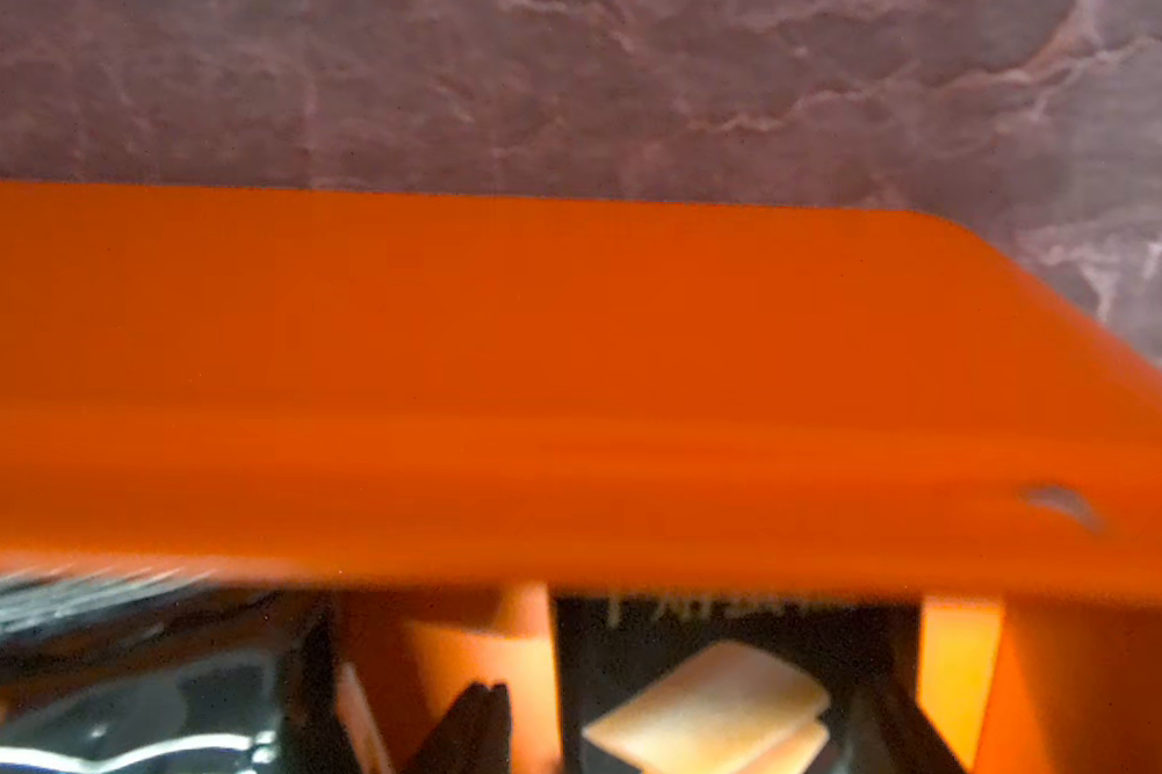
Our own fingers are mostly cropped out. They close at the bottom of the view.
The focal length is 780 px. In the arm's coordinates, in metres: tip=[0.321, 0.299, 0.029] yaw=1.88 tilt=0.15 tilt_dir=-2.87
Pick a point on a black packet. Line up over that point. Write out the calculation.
Black packet: pixel (716, 729)
Spot straight below the gripper: (674, 728)
Gap right in the image ≈ 0.005 m
Gap up in the image ≈ -0.001 m
Image right, in the arm's axes = (cos(yaw), sin(yaw)) = (cos(1.88), sin(1.88)) = (-0.304, 0.953)
Image up, in the arm's axes = (-sin(yaw), cos(yaw)) = (-0.953, -0.304)
Move = gap right × image right + gap up × image up = 0.005 × (-0.304, 0.953) + (-0.001) × (-0.953, -0.304) = (-0.001, 0.005) m
New position = tip + move = (0.321, 0.299) + (-0.001, 0.005) = (0.320, 0.304) m
Length of the move = √((-0.001)² + 0.005²) = 0.005 m
Lined up before moving (within 0.02 m)? 0.005 < 0.02, so yes
